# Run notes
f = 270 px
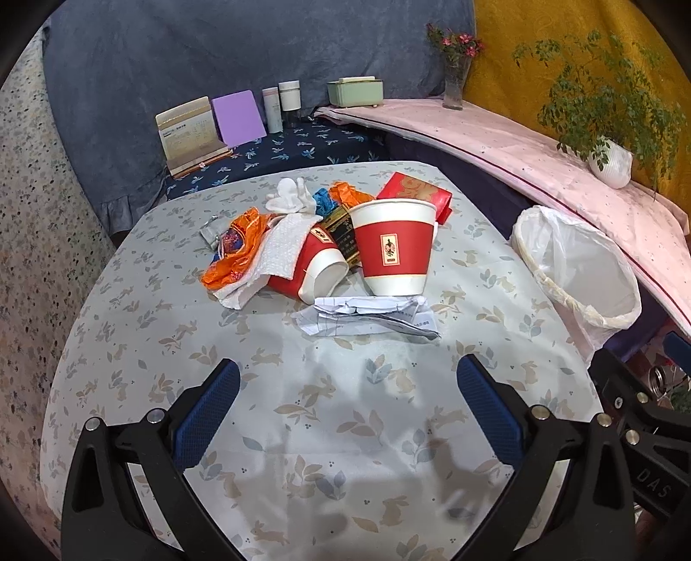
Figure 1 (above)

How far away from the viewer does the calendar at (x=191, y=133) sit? 26.8 inches.
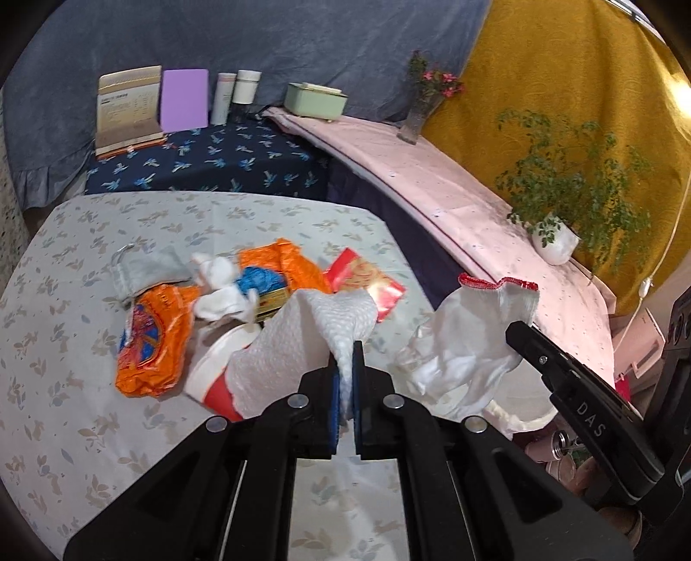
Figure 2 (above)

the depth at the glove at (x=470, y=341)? 6.9 inches.
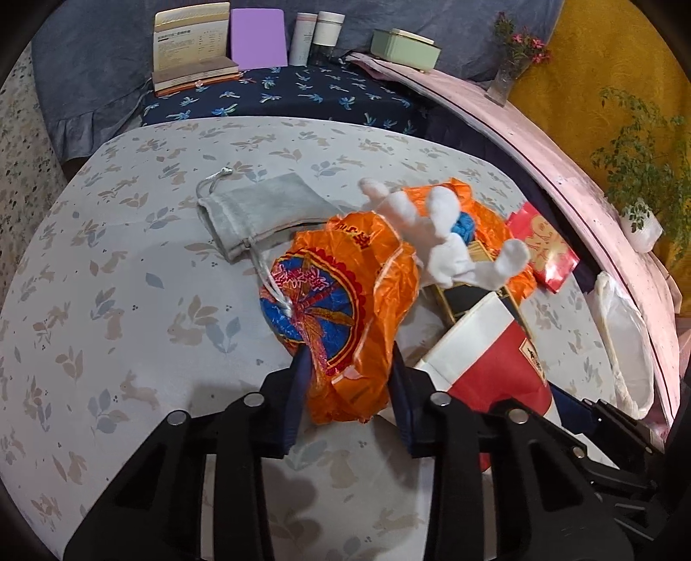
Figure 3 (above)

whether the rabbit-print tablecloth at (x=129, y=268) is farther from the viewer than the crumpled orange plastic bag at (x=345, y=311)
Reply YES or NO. YES.
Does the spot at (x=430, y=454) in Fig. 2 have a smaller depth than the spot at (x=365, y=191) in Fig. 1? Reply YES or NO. YES.
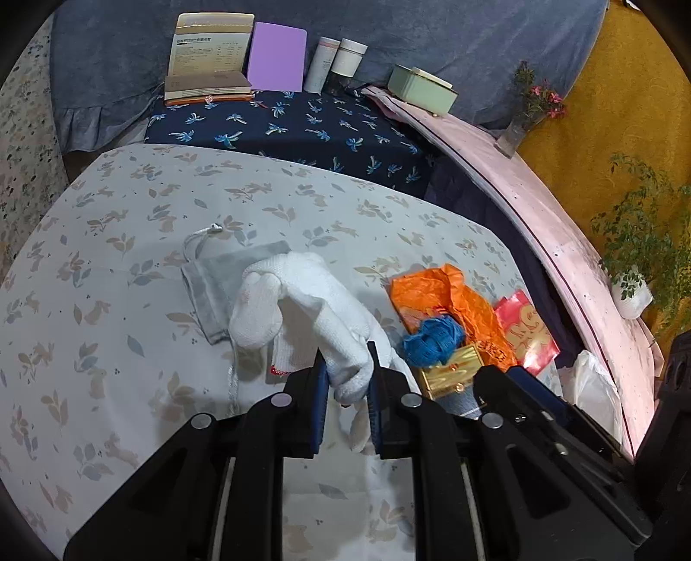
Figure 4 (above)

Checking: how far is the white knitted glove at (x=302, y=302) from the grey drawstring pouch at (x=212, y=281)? 3.6 inches.
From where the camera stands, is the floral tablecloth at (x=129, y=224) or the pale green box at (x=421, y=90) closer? The floral tablecloth.
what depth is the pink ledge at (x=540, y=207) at 21.7 inches.
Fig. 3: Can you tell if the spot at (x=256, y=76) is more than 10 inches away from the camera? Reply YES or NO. YES.
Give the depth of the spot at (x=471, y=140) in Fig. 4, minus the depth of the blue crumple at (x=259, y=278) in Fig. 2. 17.1 inches.
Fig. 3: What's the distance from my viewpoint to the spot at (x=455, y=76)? 31.4 inches.
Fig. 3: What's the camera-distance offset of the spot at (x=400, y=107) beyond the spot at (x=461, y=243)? 16.4 inches.
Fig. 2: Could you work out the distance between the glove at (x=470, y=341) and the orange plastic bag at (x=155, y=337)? 9.8 inches.
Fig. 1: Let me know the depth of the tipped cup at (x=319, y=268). 8.8 inches.
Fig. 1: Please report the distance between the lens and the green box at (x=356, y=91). 29.8 inches.
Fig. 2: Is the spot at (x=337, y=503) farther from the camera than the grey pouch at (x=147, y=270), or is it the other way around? The grey pouch at (x=147, y=270).
